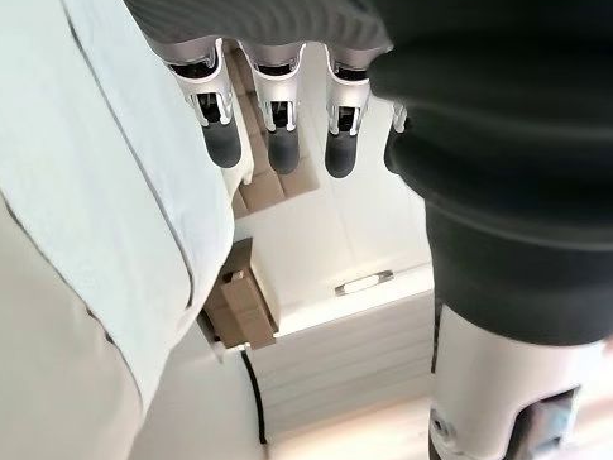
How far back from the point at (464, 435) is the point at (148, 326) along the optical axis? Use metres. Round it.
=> 0.50 m
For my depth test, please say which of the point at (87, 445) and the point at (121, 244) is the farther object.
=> the point at (121, 244)
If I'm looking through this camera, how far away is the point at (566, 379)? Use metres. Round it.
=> 0.09 m
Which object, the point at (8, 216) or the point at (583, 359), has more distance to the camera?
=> the point at (8, 216)
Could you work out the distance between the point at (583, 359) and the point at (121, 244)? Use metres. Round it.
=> 0.62 m
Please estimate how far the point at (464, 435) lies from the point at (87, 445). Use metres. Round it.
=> 0.45 m
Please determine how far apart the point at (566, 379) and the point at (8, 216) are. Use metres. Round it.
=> 0.48 m
